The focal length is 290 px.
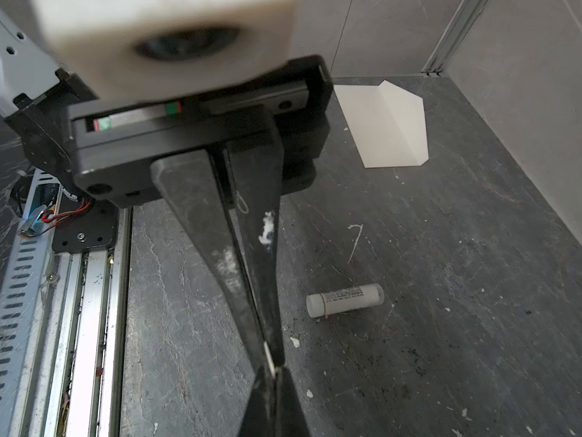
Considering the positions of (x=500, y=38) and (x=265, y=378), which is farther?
(x=500, y=38)

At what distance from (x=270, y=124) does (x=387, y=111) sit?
22.43 inches

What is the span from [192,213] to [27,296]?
0.356 metres

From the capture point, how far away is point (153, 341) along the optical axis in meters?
0.317

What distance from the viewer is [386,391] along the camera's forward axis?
0.336 metres

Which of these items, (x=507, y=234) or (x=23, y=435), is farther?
(x=507, y=234)

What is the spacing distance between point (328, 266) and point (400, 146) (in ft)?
0.944

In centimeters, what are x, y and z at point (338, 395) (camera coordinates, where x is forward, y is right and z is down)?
(32.4, 5.3, 18.5)

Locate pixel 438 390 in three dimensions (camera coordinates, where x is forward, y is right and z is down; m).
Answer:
(0.348, 0.172, 0.189)

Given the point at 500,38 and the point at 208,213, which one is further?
the point at 500,38

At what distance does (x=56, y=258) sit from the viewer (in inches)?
13.31

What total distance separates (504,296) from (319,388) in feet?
0.996

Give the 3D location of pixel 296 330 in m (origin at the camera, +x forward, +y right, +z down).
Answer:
(0.351, 0.005, 0.128)

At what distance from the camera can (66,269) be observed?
334 millimetres

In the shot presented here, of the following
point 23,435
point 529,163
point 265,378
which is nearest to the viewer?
point 265,378

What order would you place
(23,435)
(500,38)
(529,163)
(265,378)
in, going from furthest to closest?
1. (500,38)
2. (529,163)
3. (23,435)
4. (265,378)

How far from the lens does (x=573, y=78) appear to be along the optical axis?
520 millimetres

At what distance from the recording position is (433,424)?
0.328 meters

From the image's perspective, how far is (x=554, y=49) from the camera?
0.542 metres

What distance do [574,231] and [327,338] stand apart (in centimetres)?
49.0

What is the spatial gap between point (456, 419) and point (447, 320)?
106mm

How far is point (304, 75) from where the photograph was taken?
11.3cm

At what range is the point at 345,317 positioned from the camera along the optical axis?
37.0cm
